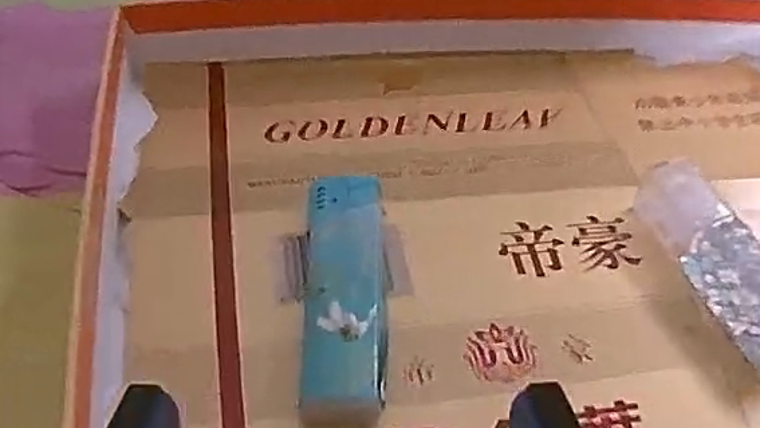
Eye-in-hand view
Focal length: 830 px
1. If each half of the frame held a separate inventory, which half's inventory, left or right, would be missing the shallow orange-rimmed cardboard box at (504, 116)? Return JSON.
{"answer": "left"}
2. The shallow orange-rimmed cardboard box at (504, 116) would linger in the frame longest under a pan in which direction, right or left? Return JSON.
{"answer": "right"}
